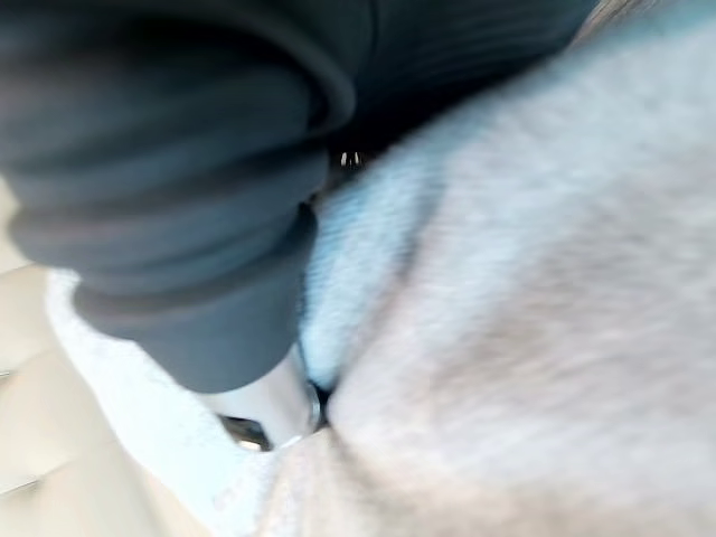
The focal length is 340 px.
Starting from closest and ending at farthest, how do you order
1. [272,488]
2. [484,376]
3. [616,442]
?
[616,442], [484,376], [272,488]

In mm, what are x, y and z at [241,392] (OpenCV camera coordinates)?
(-25, 26, 79)

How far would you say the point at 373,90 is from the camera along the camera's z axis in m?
0.068

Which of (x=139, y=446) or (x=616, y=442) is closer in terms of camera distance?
(x=616, y=442)

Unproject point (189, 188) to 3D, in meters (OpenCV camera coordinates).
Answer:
(-0.023, -0.013, 0.048)

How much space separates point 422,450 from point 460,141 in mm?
74

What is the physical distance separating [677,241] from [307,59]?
0.066m

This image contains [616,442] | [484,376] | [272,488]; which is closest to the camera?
[616,442]

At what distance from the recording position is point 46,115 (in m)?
0.036

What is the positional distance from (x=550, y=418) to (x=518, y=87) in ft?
0.224

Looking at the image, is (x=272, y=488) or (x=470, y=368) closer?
(x=470, y=368)

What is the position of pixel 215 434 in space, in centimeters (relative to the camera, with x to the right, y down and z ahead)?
(-4.8, 5.5, 12.1)

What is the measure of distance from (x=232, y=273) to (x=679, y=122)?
7.3 cm

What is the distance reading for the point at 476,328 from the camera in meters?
0.076

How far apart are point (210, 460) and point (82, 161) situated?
11.2cm

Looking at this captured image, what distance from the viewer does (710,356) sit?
51 millimetres

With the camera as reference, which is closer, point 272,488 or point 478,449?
point 478,449

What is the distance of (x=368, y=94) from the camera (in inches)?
2.70

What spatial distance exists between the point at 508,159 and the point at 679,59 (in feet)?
0.103

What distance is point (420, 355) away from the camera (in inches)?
3.32

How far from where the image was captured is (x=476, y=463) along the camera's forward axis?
62mm

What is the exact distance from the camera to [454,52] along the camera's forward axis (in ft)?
0.206

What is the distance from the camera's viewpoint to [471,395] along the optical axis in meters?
0.072
